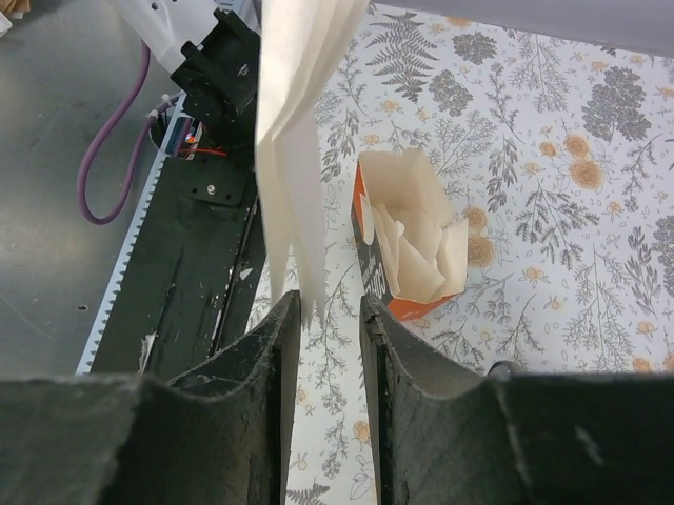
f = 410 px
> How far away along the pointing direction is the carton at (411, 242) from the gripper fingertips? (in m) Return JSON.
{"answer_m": 0.156}
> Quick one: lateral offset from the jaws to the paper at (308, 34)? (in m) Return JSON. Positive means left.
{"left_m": 0.003}
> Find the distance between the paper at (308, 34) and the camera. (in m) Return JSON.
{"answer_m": 0.080}
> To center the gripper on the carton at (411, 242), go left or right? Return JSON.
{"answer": "right"}
